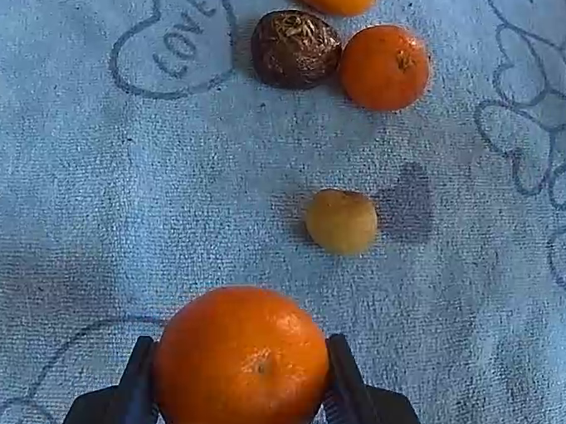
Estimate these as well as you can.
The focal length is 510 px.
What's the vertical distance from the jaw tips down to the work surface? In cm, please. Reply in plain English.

I'd estimate 5.6 centimeters.

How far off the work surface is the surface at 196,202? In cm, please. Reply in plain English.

It's 0.0 centimeters up.

